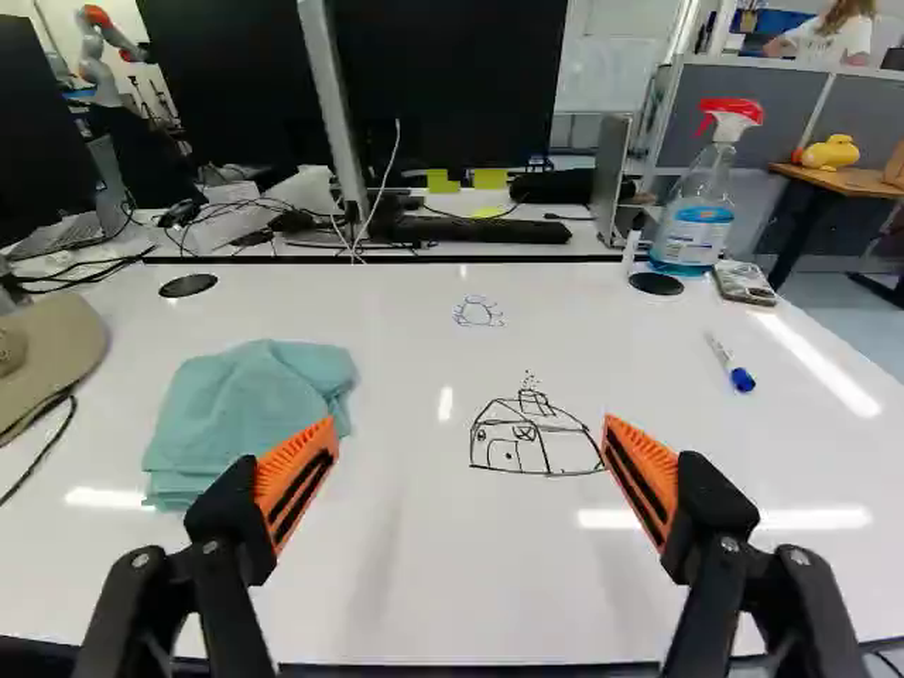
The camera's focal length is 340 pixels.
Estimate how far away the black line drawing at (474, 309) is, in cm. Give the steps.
Actual span ≈ 6.8 cm
Endpoints: (454, 309), (497, 311)
Span in the image = √((497 − 454)² + (311 − 309)²) = 43 px
Depth = focal length × actual span / span in the image = 340 × 6.8 / 43 = 53.8 cm
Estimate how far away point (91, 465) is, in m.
0.304
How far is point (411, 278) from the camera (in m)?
0.615
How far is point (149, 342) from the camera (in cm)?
45.7
